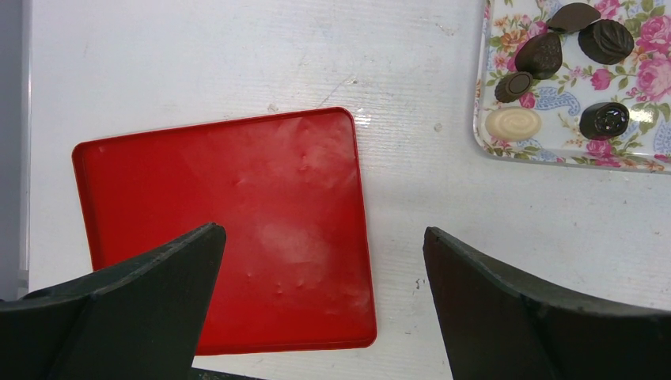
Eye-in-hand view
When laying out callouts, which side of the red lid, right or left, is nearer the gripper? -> Right
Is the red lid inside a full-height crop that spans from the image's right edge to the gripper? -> No
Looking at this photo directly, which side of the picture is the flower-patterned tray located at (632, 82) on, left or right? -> Right
